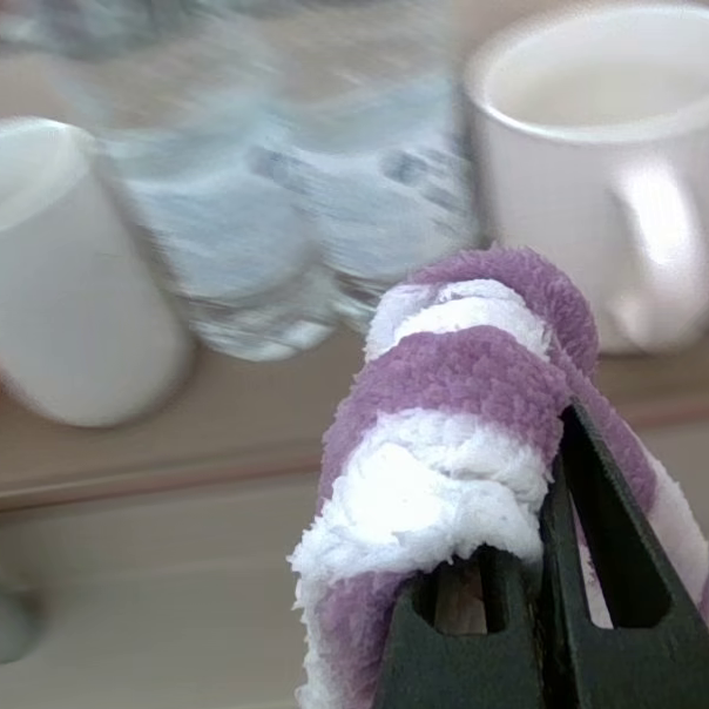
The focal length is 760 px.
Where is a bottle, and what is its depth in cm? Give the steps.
Position in the image: (371, 107)
Edges: (294, 169), (464, 129)
Size in the image = √((464 - 294)² + (169 - 129)²) = 175 px
Physical size ≈ 5.5 cm
Depth = focal length × physical size / size in the image = 760 × 5.5 / 175 = 23.9 cm
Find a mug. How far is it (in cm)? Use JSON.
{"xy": [616, 89], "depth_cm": 25.0}
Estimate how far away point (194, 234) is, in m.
0.251
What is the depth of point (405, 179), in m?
0.236
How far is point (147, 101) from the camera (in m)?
0.232
